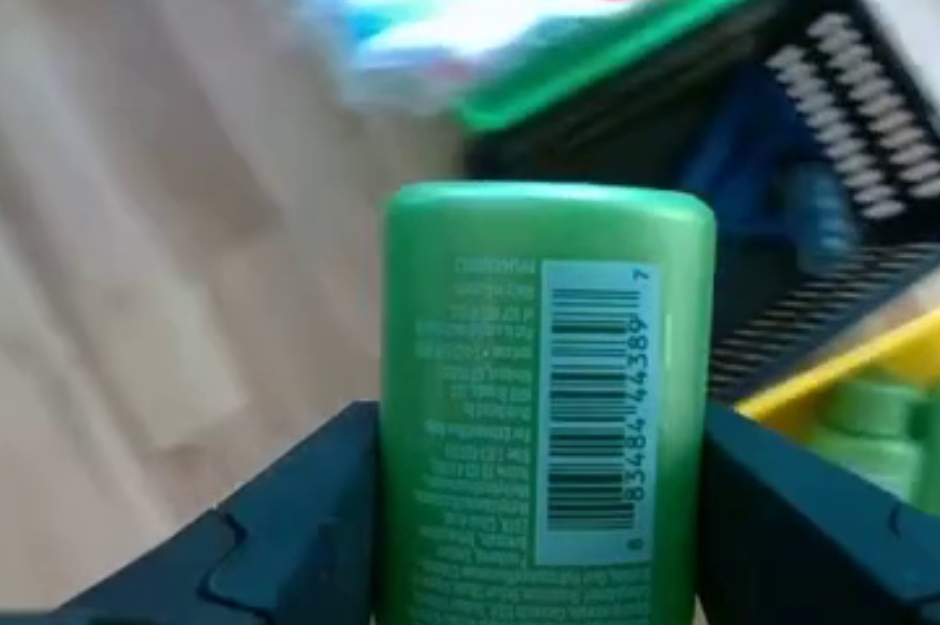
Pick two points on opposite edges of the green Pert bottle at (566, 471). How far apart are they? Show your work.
Real size ≈ 3.2 cm
Edges: (380, 464), (695, 476)
Apparent size = sqrt((695 - 380)^2 + (476 - 464)^2) = 315 px
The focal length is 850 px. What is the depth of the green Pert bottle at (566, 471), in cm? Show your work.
Distance = focal length * real size / apparent size = 850 * 3.2 / 315 = 8.6 cm
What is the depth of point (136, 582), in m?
0.061
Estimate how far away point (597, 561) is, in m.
0.079
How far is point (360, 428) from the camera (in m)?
0.094
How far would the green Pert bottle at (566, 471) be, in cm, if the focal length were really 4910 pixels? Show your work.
Distance = focal length * real size / apparent size = 4910 * 3.2 / 315 = 49.9 cm
